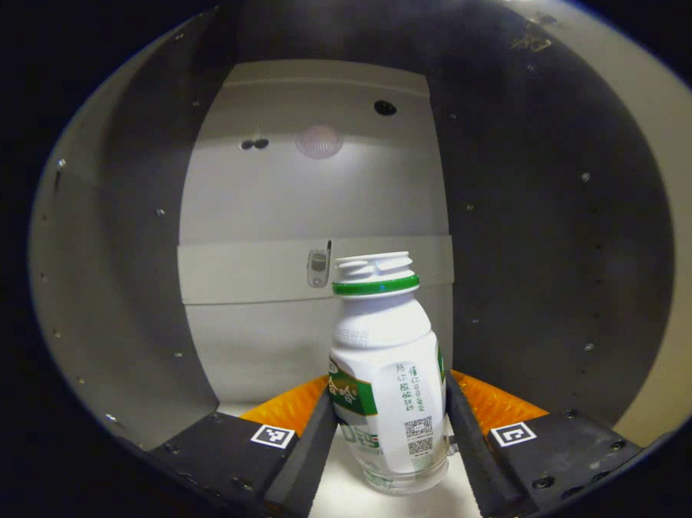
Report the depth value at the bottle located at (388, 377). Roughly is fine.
Looks like 9 centimetres.
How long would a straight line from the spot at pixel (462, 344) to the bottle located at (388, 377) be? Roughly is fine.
Around 27 centimetres.
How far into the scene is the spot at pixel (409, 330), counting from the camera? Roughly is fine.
The spot at pixel (409, 330) sits about 10 centimetres away.
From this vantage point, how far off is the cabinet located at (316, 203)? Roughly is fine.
Estimated at 28 centimetres.
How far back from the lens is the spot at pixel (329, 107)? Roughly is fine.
29 centimetres.
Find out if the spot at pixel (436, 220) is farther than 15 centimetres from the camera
Yes.
